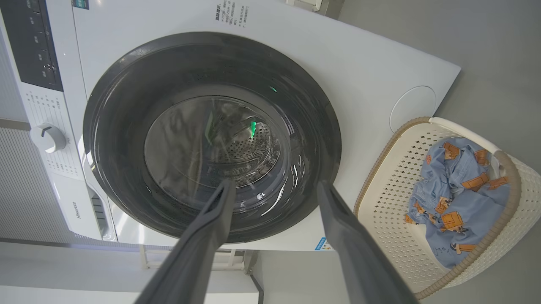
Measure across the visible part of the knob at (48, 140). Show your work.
Actual span ≈ 5.3 cm
Edge pixels: (43, 123), (52, 152)
Apparent span = sqrt((52 - 43)^2 + (152 - 123)^2) = 30 px
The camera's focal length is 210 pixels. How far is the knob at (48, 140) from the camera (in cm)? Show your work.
Depth = focal length * actual span / apparent span = 210 * 5.3 / 30 = 37.1 cm
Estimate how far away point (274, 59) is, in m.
0.290
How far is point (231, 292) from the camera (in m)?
1.362
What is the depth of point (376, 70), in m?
0.362
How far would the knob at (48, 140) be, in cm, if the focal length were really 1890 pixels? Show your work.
Depth = focal length * actual span / apparent span = 1890 * 5.3 / 30 = 333.9 cm
